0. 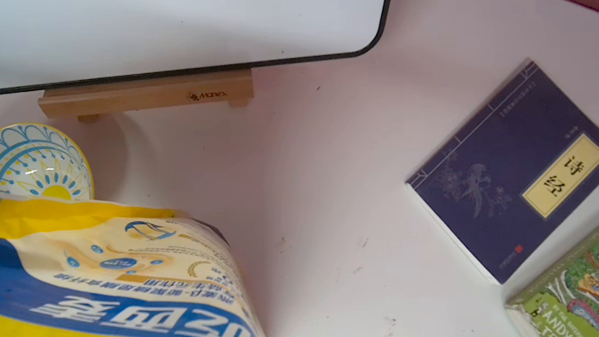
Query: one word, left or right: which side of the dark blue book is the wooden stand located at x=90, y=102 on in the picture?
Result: Left.
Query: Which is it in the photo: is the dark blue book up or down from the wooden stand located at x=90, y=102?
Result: Down.
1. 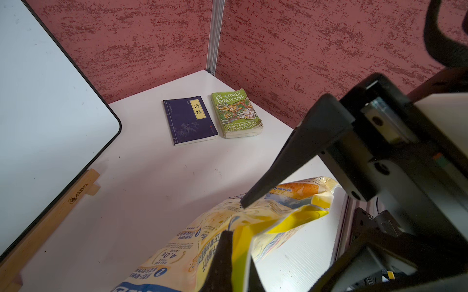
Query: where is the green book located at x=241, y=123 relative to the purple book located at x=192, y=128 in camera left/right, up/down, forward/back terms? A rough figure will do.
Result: 0.15 m right; 0.02 m up; 0.03 m forward.
